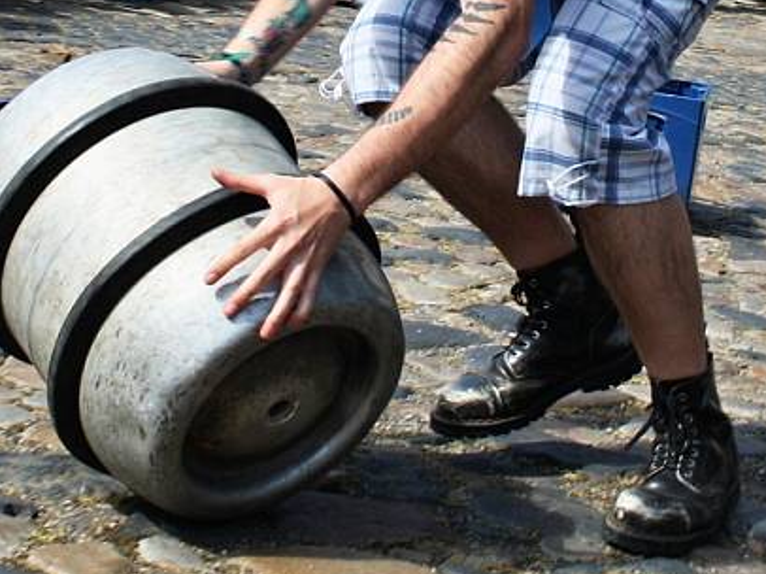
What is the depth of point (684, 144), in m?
6.020
